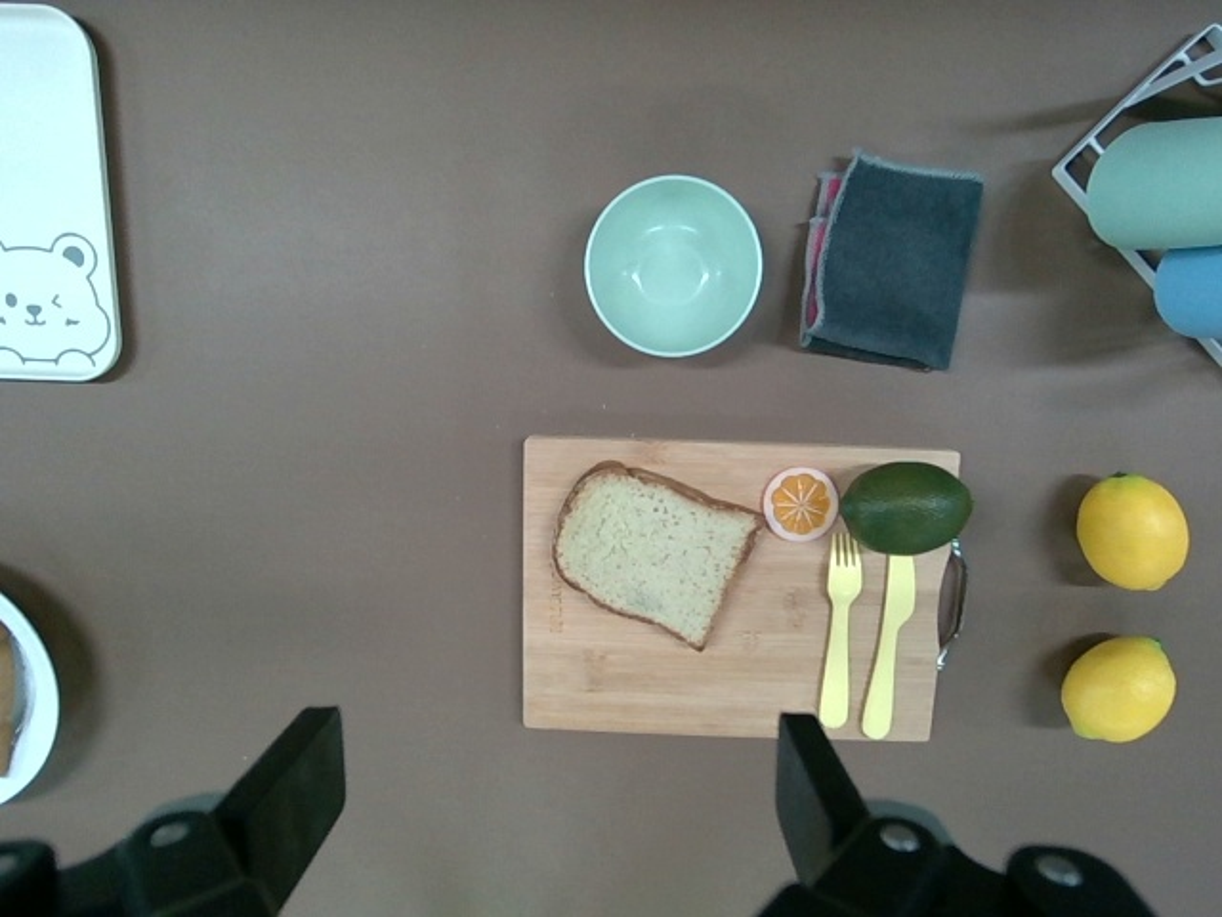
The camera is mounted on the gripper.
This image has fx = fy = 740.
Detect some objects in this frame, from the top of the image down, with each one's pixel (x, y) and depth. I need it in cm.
folded dark cloth: [888, 256], 52.7 cm
green bowl: [673, 266], 54.0 cm
white bear tray: [58, 297], 56.8 cm
orange slice: [799, 505], 55.9 cm
green avocado: [904, 509], 50.2 cm
yellow lemon: [1131, 530], 52.1 cm
bread slice: [640, 543], 56.6 cm
yellow fork: [844, 583], 56.2 cm
yellow knife: [898, 608], 56.9 cm
wooden cutting board: [587, 665], 59.1 cm
yellow lemon: [1119, 690], 53.6 cm
white plate: [37, 702], 59.5 cm

